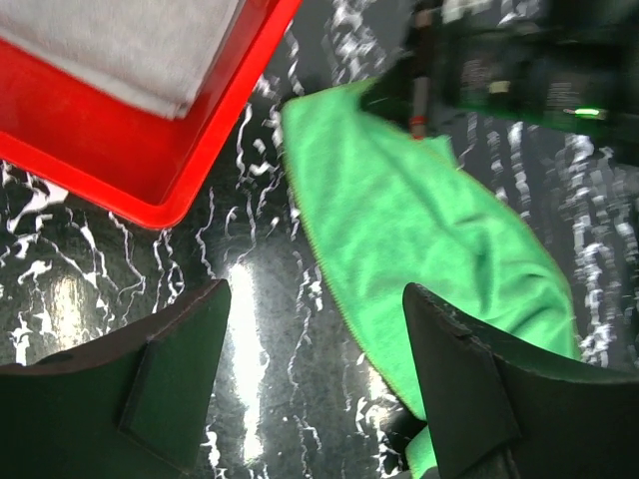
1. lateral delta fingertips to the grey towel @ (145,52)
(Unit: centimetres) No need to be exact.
left: 13 centimetres
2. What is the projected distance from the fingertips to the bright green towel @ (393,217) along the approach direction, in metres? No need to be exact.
0.19 metres
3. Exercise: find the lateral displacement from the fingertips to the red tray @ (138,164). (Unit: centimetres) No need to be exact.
left: 14 centimetres
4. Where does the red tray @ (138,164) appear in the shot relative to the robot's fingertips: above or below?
above
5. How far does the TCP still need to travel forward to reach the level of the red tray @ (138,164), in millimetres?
158 millimetres
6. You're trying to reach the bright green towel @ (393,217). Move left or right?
right
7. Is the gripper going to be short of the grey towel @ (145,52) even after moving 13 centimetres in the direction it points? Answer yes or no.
yes
